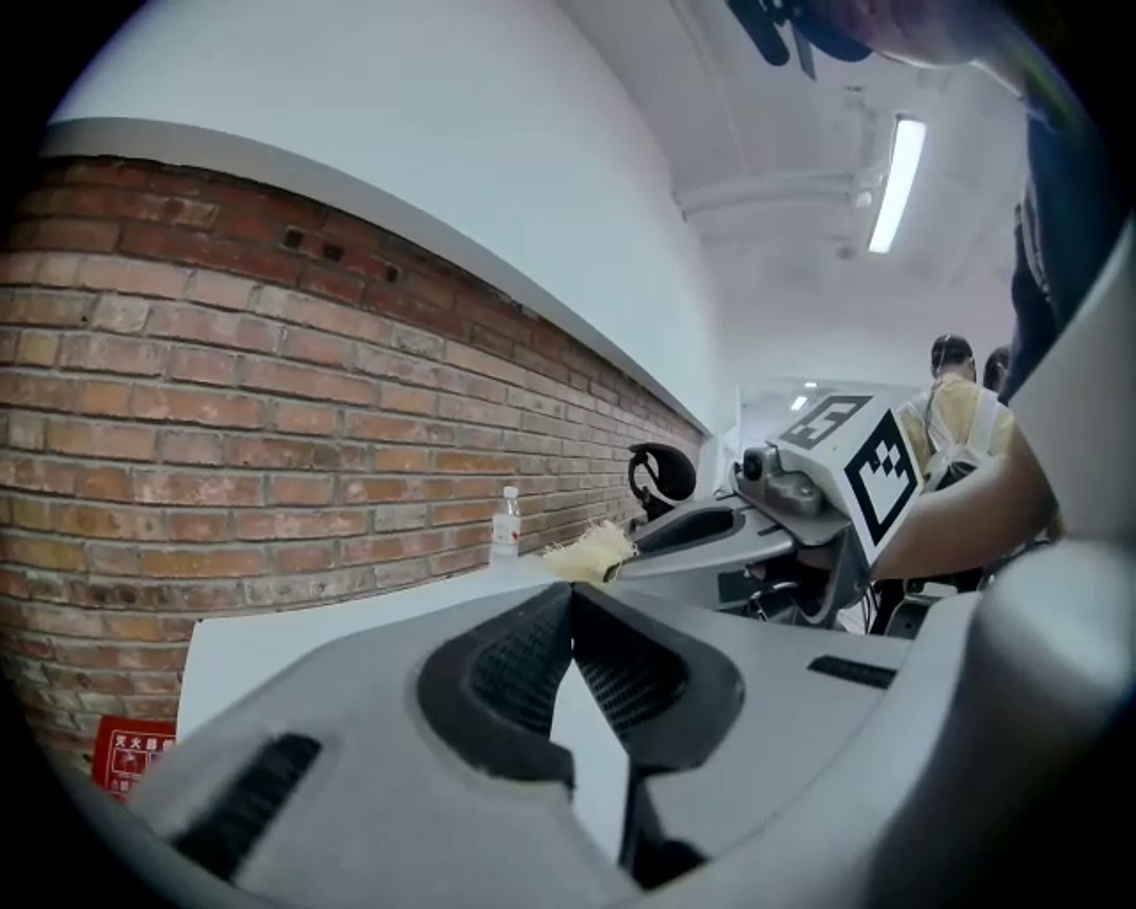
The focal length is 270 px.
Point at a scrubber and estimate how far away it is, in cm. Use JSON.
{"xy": [591, 554], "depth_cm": 14.8}
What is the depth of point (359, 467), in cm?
41.4
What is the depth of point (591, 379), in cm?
97.0
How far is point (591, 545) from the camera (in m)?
0.151
